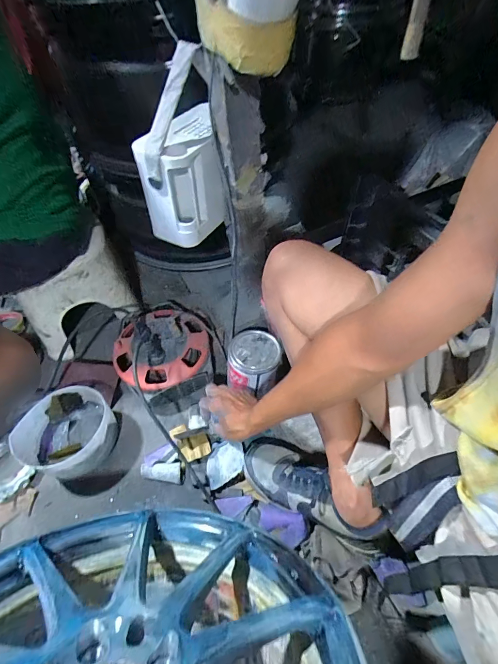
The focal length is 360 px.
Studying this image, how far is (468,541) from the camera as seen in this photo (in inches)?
13.18

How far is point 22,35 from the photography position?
2.325 feet

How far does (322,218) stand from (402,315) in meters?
0.99

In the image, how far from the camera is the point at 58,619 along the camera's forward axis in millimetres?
351

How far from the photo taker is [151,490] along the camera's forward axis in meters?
0.66

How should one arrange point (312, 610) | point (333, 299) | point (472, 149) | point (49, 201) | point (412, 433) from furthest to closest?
point (472, 149)
point (49, 201)
point (333, 299)
point (412, 433)
point (312, 610)

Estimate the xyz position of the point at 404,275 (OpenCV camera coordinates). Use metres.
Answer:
(0.140, -0.051, 0.322)

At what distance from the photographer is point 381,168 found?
1.16m

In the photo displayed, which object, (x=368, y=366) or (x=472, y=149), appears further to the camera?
(x=472, y=149)

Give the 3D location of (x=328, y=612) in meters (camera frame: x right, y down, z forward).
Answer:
(0.078, 0.273, 0.348)

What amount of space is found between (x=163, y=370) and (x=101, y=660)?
17.75 inches

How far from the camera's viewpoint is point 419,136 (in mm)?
1130

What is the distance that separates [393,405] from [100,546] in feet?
1.40

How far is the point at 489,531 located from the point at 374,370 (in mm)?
164

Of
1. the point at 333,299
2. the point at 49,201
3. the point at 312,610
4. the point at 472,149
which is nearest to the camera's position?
the point at 312,610

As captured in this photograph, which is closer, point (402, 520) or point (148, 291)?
point (402, 520)

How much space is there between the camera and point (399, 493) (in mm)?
401

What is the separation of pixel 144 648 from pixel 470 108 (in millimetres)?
1170

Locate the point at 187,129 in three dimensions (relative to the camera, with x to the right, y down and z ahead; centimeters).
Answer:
(-9.5, -31.4, 55.4)

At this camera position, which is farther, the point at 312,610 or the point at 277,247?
the point at 277,247

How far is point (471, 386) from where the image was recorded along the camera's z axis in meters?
0.34

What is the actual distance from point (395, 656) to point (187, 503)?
14.96 inches

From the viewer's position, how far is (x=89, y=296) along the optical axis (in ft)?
2.48
